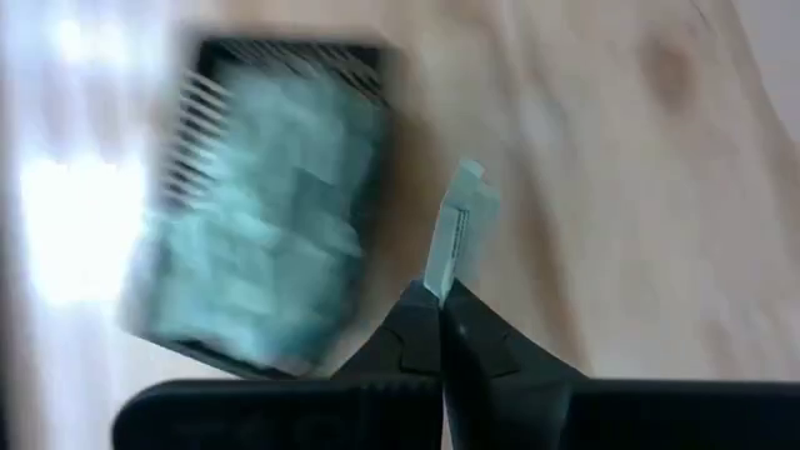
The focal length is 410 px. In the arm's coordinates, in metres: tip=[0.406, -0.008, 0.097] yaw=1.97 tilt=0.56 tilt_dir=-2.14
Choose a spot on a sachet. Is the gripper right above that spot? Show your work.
Sachet: pixel (440, 278)
Spot straight below the gripper: (488, 285)
Offset right in the picture ≈ 0.002 m
Offset up in the picture ≈ 0.006 m
Picture right, in the arm's axes = (cos(yaw), sin(yaw)) = (cos(1.97), sin(1.97)) = (-0.389, 0.921)
Picture up, in the arm's axes = (-sin(yaw), cos(yaw)) = (-0.921, -0.389)
Move = offset right · picture right + offset up · picture up = 0.002 · (-0.389, 0.921) + 0.006 · (-0.921, -0.389) = (-0.006, 0.000) m
New position = tip + move = (0.406, -0.008) + (-0.006, 0.000) = (0.400, -0.008) m
Length of the move = √((-0.006)² + 0.000²) = 0.006 m
Lined up (within 0.02 m)? 0.006 < 0.02, so yes
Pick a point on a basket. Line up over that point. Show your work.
Basket: pixel (270, 225)
Spot straight below the gripper: (488, 285)
Offset right in the picture ≈ -0.080 m
Offset up in the picture ≈ 0.026 m
Picture right, in the arm's axes = (cos(yaw), sin(yaw)) = (cos(1.97), sin(1.97)) = (-0.389, 0.921)
Picture up, in the arm's axes = (-sin(yaw), cos(yaw)) = (-0.921, -0.389)
Move = offset right · picture right + offset up · picture up = -0.080 · (-0.389, 0.921) + 0.026 · (-0.921, -0.389) = (0.007, -0.084) m
New position = tip + move = (0.406, -0.008) + (0.007, -0.084) = (0.413, -0.092) m
Length of the move = √(0.007² + (-0.084)²) = 0.084 m
Lined up before the move (within 0.02 m)? 0.084 ≥ 0.02, so no
